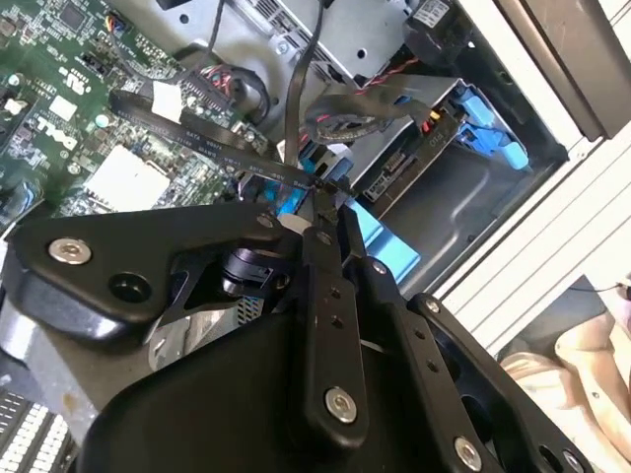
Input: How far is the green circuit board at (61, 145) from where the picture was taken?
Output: ~10.6 inches.
